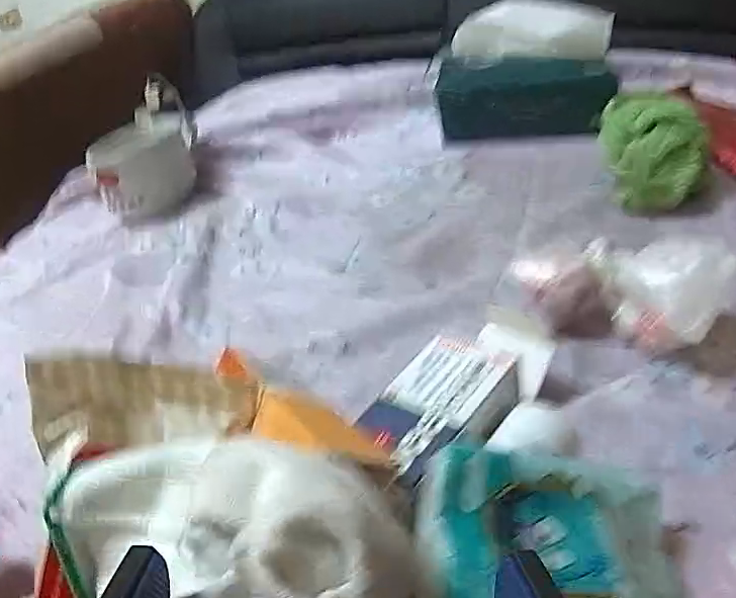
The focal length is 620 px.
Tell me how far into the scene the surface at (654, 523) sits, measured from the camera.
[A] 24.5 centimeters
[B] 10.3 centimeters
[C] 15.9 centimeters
C
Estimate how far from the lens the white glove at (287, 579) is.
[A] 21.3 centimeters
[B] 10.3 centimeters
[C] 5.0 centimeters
B
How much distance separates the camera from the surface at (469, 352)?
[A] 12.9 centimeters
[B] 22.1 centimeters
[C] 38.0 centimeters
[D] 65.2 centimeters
B
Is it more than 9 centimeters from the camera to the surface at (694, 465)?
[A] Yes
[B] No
A
